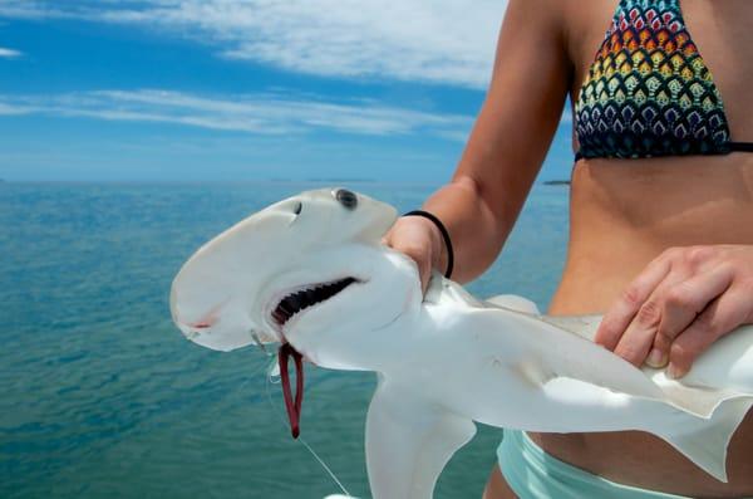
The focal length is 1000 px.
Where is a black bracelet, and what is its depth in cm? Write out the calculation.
Pixel: (443, 236)
Edges: (423, 210), (451, 274)
Apparent span = √((451 - 423)² + (274 - 210)²) = 70 px
Actual span ≈ 5.6 cm
Distance = focal length · actual span / apparent span = 1000 · 5.6 / 70 = 80.0 cm
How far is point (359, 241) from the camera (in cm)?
62.3
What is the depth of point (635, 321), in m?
0.67
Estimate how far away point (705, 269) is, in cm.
65.2
